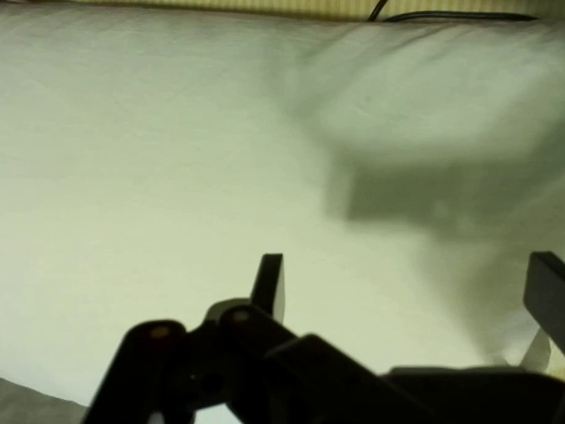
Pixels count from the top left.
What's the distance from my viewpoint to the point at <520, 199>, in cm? 23.9 centimeters
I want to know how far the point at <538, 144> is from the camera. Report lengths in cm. 23.8 centimeters
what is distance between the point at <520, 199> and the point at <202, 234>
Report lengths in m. 0.192 meters
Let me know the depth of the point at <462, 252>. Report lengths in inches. 9.6 inches
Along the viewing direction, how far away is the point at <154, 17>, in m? 0.314 meters
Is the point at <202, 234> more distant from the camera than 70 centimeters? nope
